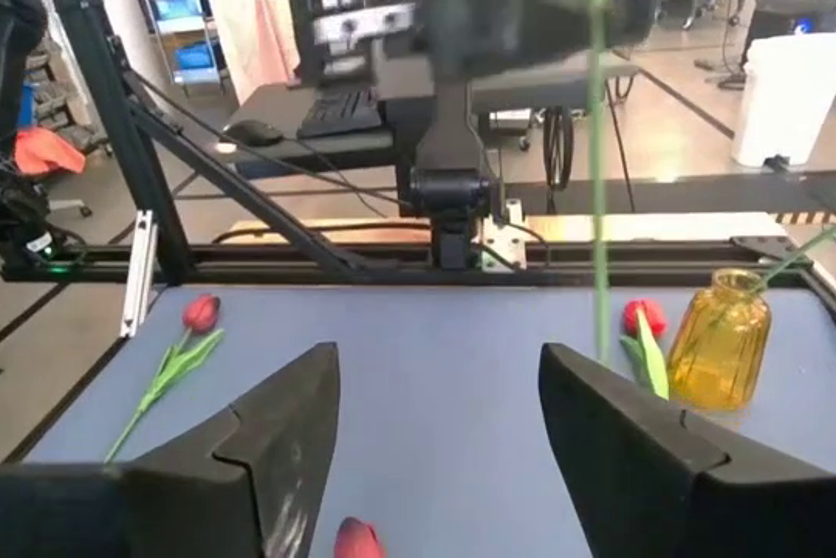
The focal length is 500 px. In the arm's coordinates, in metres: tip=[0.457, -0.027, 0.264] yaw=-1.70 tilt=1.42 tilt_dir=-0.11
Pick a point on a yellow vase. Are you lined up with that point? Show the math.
Yellow vase: pixel (722, 357)
Where the gripper would land, going straight down: below the picture
Gap right in the picture: about 0.230 m
Gap up in the picture: about 0.230 m
Picture right, in the arm's axes = (cos(yaw), sin(yaw)) = (cos(-1.70), sin(-1.70)) = (-0.129, -0.992)
Picture up, in the arm's axes = (-sin(yaw), cos(yaw)) = (0.992, -0.129)
Move = gap right * picture right + gap up * picture up = 0.230 * (-0.129, -0.992) + 0.230 * (0.992, -0.129) = (0.198, -0.258) m
Goal = tip + move = (0.457, -0.027) + (0.198, -0.258) = (0.655, -0.285) m
Length of the move = sqrt(0.198^2 + (-0.258)^2) = 0.325 m
Lined up (within 0.02 m)? 0.325 >= 0.02, so no
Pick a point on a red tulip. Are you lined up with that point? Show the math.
Red tulip: pixel (644, 332)
Where the gripper would land, going straight down: below the picture
Gap right in the picture: about 0.199 m
Gap up in the picture: about 0.293 m
Picture right, in the arm's axes = (cos(yaw), sin(yaw)) = (cos(-1.70), sin(-1.70)) = (-0.129, -0.992)
Picture up, in the arm's axes = (-sin(yaw), cos(yaw)) = (0.992, -0.129)
Move = gap right * picture right + gap up * picture up = 0.199 * (-0.129, -0.992) + 0.293 * (0.992, -0.129) = (0.265, -0.235) m
Goal = tip + move = (0.457, -0.027) + (0.265, -0.235) = (0.722, -0.262) m
Length of the move = sqrt(0.265^2 + (-0.235)^2) = 0.354 m
Lined up (within 0.02 m)? 0.354 >= 0.02, so no
